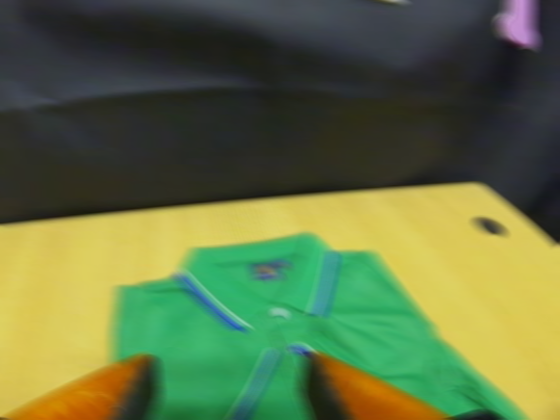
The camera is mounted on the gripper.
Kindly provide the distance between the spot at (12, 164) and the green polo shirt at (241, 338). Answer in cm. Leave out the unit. 37.1
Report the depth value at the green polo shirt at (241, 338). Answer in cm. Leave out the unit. 27.9
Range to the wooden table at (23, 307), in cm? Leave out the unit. 25.9
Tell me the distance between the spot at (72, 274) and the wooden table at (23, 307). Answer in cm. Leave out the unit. 7.4
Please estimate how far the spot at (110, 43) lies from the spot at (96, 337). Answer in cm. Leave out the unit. 35.9
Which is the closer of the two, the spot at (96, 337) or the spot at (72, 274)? spot at (96, 337)
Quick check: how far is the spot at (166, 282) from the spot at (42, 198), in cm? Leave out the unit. 22.9
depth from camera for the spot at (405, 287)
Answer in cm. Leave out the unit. 35.2
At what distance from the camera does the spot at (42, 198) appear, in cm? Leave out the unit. 36.2
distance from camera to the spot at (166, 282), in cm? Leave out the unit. 32.6
